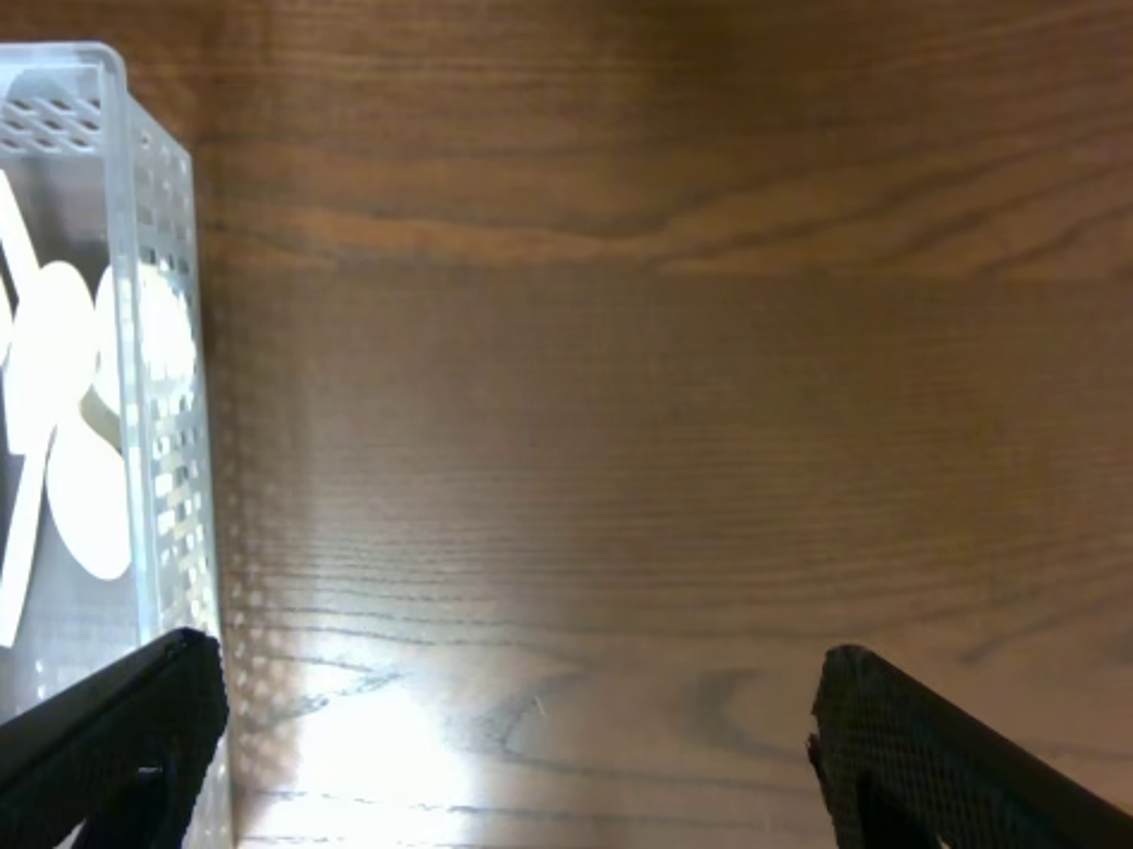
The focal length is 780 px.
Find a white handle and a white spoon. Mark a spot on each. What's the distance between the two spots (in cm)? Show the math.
White handle: pixel (29, 491), depth ~ 32.4 cm
White spoon: pixel (51, 367), depth ~ 31.6 cm
Offset in the image plane ~ 5.4 cm
Depth offset = 32.4 - 31.6 = 0.8 cm
Total distance = sqrt(offset in the image plane**2 + depth offset**2) = sqrt(5.4**2 + 0.8**2) = 5.5 cm
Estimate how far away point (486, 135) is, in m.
0.332
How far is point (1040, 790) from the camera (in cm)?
6.1
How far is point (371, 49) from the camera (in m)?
0.326
